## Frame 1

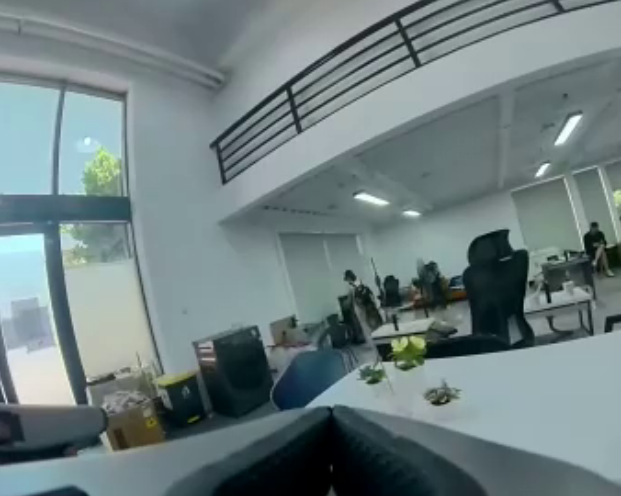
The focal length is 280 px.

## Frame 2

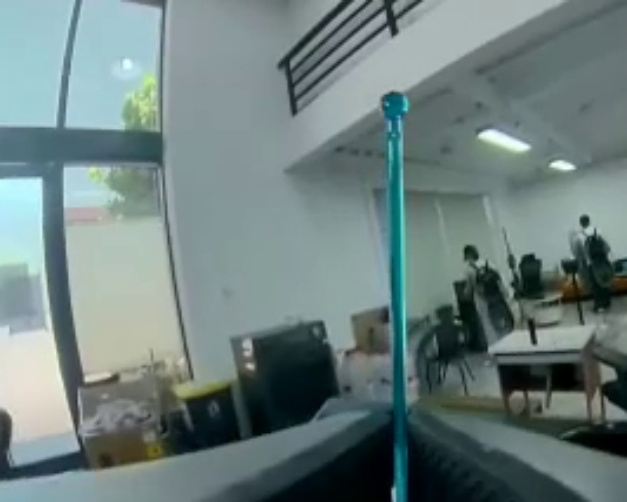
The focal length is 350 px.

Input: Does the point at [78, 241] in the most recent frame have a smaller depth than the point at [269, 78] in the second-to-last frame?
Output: Yes
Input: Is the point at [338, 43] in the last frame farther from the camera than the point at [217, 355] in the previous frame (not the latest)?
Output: Yes
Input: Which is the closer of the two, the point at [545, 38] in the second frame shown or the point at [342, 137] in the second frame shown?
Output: The point at [545, 38] in the second frame shown
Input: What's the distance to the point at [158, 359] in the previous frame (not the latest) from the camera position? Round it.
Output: 3.0 m
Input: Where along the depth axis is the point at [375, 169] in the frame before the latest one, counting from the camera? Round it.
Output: 3.9 m
